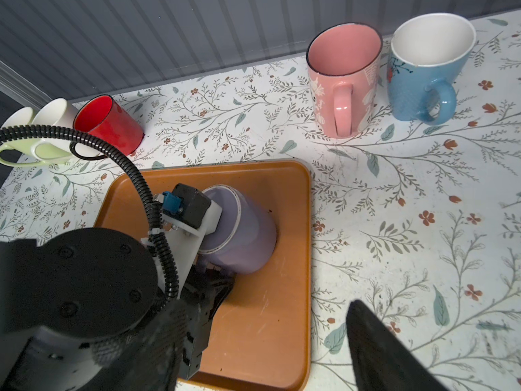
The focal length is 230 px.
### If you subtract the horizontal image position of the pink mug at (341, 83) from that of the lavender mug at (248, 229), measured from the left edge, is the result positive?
no

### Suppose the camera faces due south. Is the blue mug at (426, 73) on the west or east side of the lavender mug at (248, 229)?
west

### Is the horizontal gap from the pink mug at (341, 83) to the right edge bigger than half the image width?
no

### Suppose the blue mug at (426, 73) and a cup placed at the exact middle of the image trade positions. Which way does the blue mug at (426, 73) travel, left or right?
left

